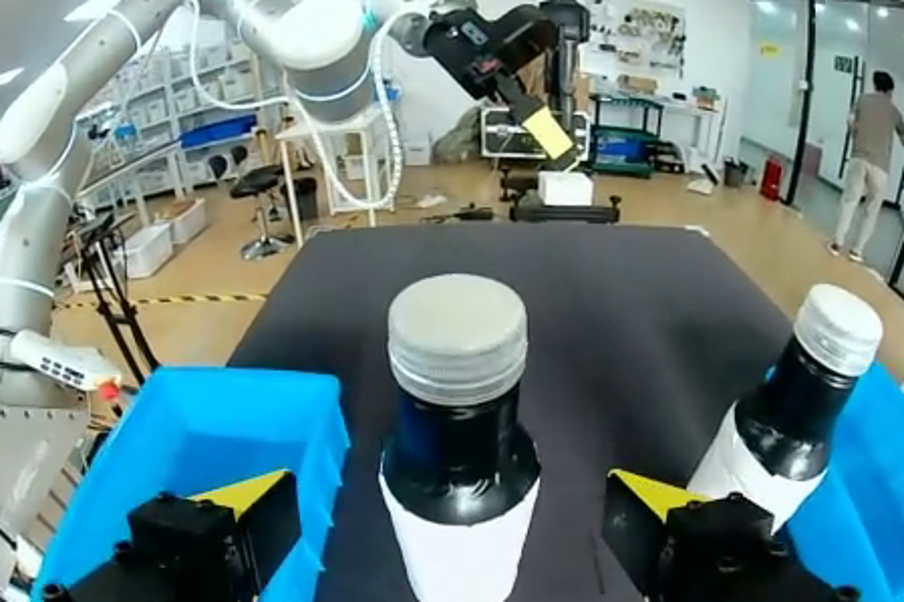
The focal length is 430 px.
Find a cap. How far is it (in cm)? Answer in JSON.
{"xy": [456, 327], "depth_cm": 11.1}
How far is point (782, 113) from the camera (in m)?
3.18
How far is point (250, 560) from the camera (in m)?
0.07
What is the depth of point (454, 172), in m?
3.59
